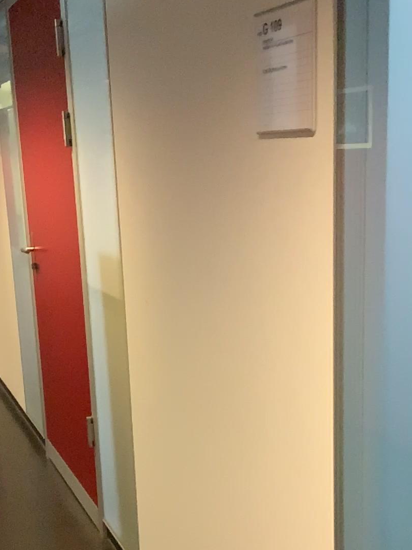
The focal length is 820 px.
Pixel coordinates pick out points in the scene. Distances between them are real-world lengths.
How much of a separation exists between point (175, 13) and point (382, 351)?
995 mm

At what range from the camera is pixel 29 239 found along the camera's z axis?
3.92 m

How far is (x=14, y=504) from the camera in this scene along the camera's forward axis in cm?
348

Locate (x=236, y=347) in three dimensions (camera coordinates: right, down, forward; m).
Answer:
(0.07, 0.16, 1.80)

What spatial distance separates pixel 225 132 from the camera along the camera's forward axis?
1.76 meters

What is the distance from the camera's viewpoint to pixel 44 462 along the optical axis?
3963mm

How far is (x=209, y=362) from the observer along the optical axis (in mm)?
1951

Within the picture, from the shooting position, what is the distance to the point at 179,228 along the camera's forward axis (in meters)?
2.07

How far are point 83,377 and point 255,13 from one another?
188 cm

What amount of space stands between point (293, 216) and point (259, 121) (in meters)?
0.23

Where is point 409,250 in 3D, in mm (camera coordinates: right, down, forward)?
(343, -40, 1376)

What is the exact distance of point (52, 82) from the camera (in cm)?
358

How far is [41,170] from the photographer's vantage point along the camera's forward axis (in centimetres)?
375

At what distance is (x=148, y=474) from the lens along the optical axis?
2530 millimetres

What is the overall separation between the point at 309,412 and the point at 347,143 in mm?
499

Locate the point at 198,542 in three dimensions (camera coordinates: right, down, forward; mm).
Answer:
(-22, 718, 2147)
